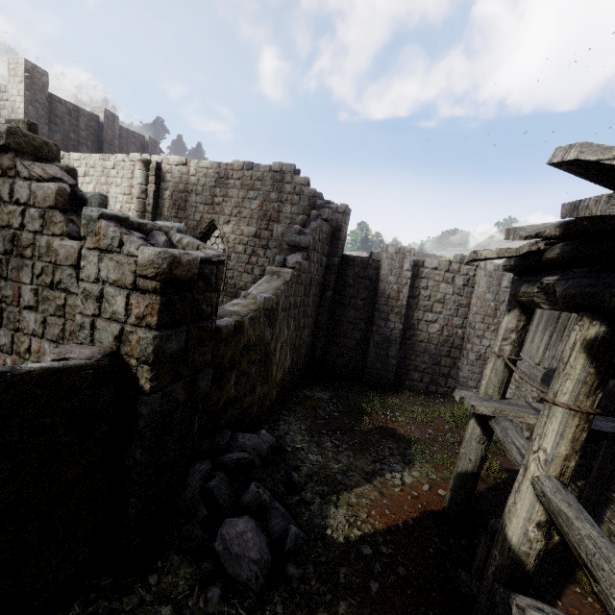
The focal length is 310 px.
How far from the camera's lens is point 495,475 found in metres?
7.73

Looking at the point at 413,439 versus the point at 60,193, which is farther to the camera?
the point at 413,439

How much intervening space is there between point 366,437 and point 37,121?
2543 centimetres

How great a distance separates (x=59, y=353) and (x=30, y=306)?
7.46 feet

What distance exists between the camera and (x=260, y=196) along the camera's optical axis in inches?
549

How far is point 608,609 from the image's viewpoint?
2.20 meters

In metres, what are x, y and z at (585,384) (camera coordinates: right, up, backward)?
(2.91, -0.81, -3.21)

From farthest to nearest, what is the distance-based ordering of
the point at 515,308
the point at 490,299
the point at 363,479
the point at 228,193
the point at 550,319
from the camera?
the point at 228,193 → the point at 490,299 → the point at 550,319 → the point at 363,479 → the point at 515,308

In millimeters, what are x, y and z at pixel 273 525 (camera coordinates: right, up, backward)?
(-565, -3603, -5090)

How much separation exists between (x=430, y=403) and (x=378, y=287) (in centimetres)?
536

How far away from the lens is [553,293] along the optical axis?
4.07m

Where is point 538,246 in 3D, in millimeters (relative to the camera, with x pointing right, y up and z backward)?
(3059, 808, -4070)

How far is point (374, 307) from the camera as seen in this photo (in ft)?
46.3

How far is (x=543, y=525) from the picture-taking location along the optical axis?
346 centimetres

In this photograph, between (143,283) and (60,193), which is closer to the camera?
(143,283)

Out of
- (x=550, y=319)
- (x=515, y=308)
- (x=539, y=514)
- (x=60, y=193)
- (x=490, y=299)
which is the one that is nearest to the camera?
(x=539, y=514)

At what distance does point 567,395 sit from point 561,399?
0.07 m

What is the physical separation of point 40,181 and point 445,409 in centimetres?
1353

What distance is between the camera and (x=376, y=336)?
13914 millimetres

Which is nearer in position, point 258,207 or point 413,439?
point 413,439

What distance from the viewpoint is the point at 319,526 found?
5.52 m

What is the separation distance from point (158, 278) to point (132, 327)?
0.77m

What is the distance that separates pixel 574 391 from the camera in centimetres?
326
